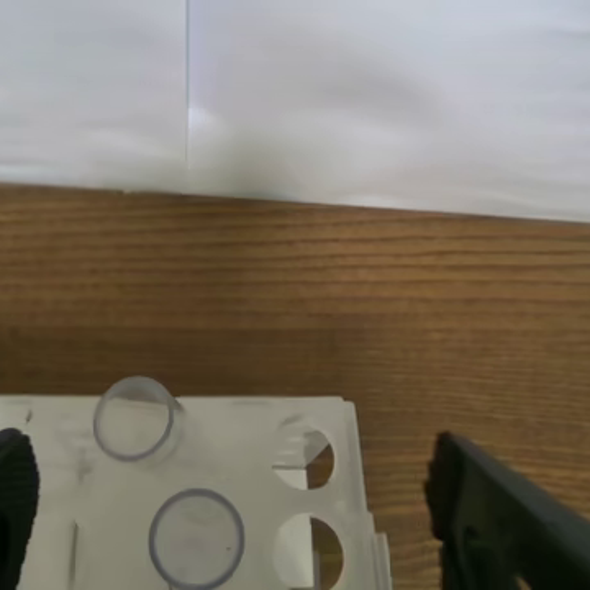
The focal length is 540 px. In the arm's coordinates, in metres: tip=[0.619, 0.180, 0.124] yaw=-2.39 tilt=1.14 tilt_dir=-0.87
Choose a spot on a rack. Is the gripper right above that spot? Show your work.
Rack: at (63, 490)
Going straight down, the gripper lands at: (225, 501)
Error right in the picture ≈ -0.041 m
Error up in the picture ≈ 0.000 m
Picture right, in the arm's axes = (cos(yaw), sin(yaw)) = (cos(-2.39), sin(-2.39)) = (-0.731, -0.683)
Picture up, in the arm's axes = (-sin(yaw), cos(yaw)) = (0.683, -0.731)
Move = error right × picture right + error up × picture up = -0.041 × (-0.731, -0.683) + 0.000 × (0.683, -0.731) = (0.030, 0.028) m
Target = tip + move = (0.619, 0.180) + (0.030, 0.028) = (0.649, 0.208) m
Length of the move = √(0.030² + 0.028²) = 0.041 m
Lined up (within 0.02 m)? 0.041 ≥ 0.02, so no
